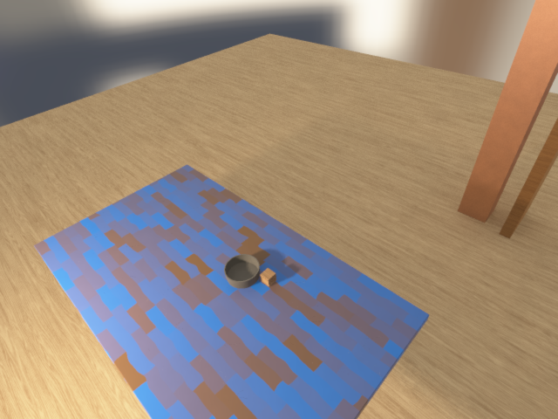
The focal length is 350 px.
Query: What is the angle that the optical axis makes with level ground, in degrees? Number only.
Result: 41
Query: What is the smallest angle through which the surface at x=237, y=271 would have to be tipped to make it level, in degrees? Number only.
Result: 0
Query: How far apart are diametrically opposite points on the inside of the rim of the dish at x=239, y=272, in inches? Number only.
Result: 4
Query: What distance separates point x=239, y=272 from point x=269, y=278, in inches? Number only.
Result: 5
